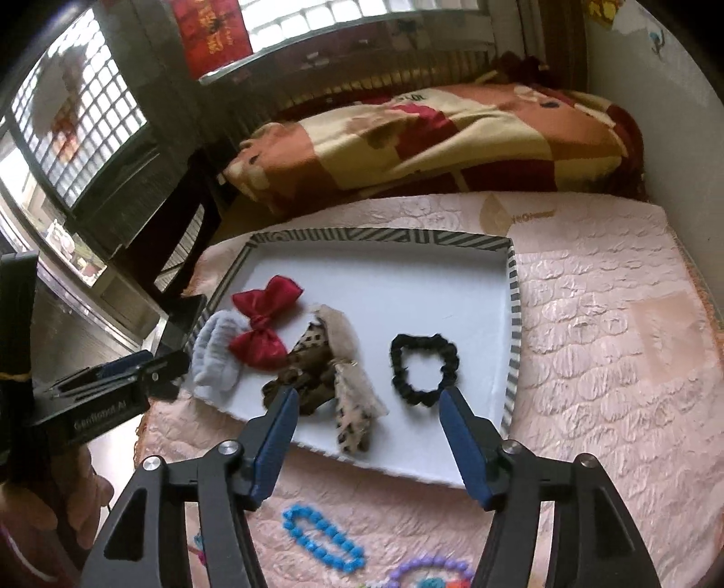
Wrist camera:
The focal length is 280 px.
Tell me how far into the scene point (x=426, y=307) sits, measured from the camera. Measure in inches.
10.3 inches.
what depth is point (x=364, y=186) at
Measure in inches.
13.3 inches.
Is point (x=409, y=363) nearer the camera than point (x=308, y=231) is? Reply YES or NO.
YES.
